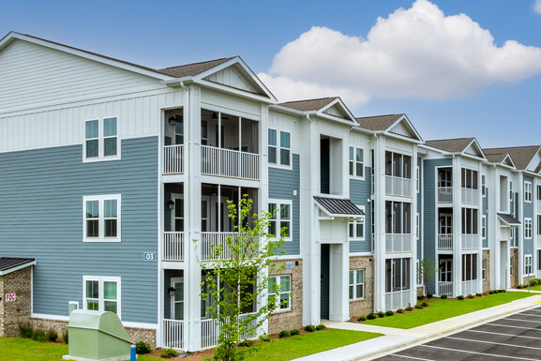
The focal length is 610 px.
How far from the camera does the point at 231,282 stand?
15.2 metres

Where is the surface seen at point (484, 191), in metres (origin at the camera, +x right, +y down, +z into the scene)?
(16.76, 0.88, 46.84)

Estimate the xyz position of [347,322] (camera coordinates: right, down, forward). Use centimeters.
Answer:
(392, 721, 3046)

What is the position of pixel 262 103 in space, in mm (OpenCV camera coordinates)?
(-325, -3245, 26353)

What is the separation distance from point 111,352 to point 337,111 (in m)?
15.9

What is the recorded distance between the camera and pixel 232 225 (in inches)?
1024

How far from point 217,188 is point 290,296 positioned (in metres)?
6.15

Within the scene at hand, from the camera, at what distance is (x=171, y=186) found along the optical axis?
24.1 meters

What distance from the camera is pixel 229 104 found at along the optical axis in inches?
984

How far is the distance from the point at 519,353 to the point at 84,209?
726 inches

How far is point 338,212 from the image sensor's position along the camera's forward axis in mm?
28948

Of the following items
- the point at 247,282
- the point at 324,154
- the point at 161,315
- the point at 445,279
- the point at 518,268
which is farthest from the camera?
the point at 518,268

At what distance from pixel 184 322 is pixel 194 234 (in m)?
3.22

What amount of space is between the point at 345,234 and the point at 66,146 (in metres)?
13.7

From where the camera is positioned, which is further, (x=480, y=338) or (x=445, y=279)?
(x=445, y=279)

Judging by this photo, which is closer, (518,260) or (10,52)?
(10,52)

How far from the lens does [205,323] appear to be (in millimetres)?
22742

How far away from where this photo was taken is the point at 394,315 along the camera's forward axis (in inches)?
1304

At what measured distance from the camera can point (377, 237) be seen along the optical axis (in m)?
33.1

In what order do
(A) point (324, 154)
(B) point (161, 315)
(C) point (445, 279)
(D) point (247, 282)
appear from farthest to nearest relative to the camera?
1. (C) point (445, 279)
2. (A) point (324, 154)
3. (B) point (161, 315)
4. (D) point (247, 282)

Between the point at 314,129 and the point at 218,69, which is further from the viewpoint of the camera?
the point at 314,129

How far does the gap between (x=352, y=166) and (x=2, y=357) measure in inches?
724

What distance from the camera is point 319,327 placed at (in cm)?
2823
